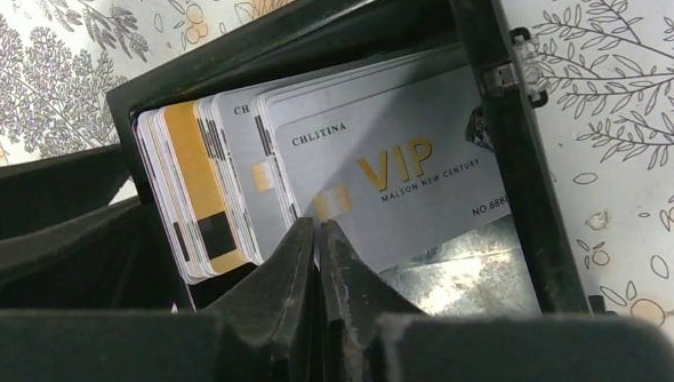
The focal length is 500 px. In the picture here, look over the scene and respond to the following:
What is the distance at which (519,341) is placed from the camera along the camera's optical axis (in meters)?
0.033

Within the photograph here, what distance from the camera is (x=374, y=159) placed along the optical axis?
0.487ft

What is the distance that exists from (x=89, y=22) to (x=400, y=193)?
20.2cm

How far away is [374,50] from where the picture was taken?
148mm

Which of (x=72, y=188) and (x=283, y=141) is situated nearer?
(x=283, y=141)

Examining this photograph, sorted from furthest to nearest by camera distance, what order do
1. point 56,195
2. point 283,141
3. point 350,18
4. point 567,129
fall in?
point 56,195, point 567,129, point 283,141, point 350,18

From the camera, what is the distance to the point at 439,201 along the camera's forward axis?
155 mm

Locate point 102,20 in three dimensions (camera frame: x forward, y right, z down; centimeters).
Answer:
(24.8, -12.3, -8.9)

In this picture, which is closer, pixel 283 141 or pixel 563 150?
pixel 283 141

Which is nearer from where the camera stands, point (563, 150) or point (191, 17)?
point (563, 150)

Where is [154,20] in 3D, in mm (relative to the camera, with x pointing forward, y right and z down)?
(235, -89, -84)

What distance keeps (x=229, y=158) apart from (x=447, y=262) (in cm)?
10.0

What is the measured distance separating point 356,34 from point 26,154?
260mm

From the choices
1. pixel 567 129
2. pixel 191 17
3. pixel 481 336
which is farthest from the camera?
pixel 191 17

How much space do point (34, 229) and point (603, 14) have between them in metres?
0.224

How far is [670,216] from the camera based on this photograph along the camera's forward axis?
16.9 centimetres

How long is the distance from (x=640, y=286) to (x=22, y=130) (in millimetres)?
330

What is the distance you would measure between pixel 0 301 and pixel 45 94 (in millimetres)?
192

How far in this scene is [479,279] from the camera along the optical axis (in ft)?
0.641

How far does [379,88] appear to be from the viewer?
5.72 inches

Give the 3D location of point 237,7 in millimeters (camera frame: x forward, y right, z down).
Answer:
(215, -45, -82)

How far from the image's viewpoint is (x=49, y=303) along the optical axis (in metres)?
0.142

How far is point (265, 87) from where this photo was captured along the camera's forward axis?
143 millimetres
